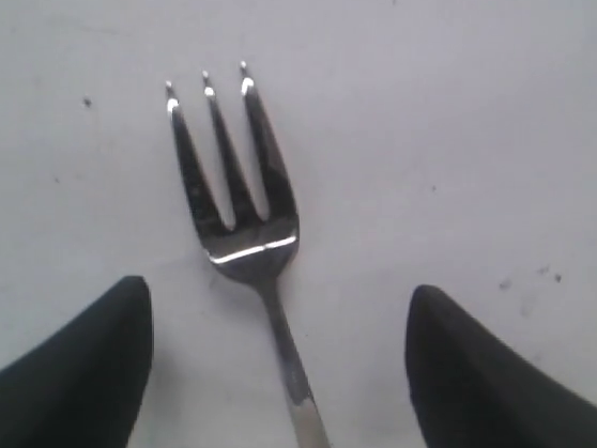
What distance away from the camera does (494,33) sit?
133 millimetres

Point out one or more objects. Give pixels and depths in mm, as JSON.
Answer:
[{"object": "steel fork", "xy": [239, 212], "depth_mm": 132}]

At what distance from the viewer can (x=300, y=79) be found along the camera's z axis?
126 millimetres

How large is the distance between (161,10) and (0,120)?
0.042 m

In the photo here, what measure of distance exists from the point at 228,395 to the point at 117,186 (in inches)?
2.85

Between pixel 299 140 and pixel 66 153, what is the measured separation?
5.5 cm

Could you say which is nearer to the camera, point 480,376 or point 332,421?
point 480,376

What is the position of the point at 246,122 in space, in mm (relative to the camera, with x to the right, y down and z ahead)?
(-13, -25, 127)

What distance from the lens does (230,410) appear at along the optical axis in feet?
0.529

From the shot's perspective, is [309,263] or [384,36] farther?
[309,263]

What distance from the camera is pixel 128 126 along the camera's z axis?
0.397 ft

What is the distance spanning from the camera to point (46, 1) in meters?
0.106

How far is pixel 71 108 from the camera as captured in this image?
0.381ft

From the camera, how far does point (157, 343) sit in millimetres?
107

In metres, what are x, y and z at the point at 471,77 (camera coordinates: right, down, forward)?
(0.045, -0.038, 0.137)

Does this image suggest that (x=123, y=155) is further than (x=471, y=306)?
No

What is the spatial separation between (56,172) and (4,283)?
0.107ft

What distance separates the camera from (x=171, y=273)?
0.462 ft
